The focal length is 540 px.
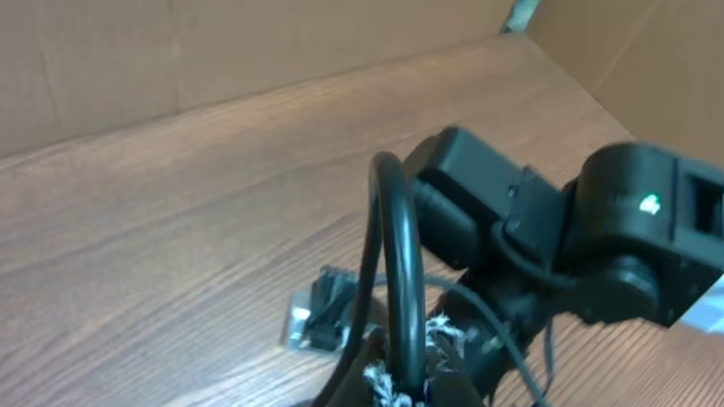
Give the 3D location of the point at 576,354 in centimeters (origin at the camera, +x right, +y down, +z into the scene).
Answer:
(28.1, 19.8, 69.7)

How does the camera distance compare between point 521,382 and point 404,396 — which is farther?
point 521,382

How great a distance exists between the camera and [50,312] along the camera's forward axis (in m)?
0.61

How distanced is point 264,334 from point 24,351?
23.2 centimetres

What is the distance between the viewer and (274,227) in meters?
0.72

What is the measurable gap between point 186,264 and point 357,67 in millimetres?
463

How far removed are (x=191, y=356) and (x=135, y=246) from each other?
153 mm

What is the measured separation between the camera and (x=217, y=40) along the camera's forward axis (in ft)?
2.45

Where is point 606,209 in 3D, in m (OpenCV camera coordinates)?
(0.115, 0.003, 0.245)

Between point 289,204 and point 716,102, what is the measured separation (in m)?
0.72

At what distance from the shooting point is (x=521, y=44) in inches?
43.71

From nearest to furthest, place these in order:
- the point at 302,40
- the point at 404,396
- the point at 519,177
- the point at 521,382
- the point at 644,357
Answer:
the point at 404,396
the point at 519,177
the point at 521,382
the point at 644,357
the point at 302,40

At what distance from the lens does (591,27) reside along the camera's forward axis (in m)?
1.00

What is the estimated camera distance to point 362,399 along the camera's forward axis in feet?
0.23

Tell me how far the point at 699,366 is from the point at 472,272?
23.84 inches

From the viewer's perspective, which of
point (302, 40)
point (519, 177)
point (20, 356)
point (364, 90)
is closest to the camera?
point (519, 177)

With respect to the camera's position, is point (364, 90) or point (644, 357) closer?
point (644, 357)

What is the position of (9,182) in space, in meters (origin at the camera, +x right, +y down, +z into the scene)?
(-0.419, -0.027, 0.688)

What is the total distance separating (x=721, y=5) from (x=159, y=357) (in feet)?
3.07

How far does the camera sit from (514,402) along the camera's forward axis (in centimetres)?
64.4

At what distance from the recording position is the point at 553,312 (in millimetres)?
292

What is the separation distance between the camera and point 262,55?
0.81 m

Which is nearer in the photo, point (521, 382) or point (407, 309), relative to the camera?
point (407, 309)
